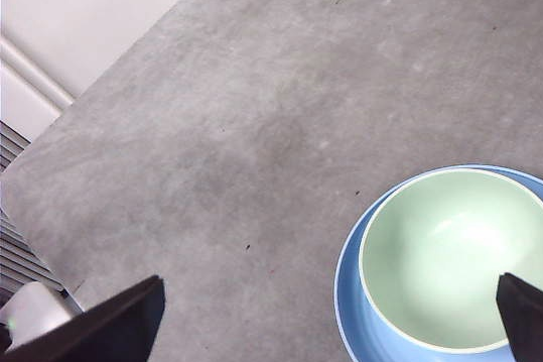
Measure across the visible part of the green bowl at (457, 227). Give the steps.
Real span: about 13.6 cm
Opposite edges: (390, 325), (529, 191)
Span in pixels = sqrt((529 - 390)^2 + (325 - 191)^2) = 193 px
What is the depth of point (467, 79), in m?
0.473
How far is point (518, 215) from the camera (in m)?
0.339
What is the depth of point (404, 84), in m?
0.502
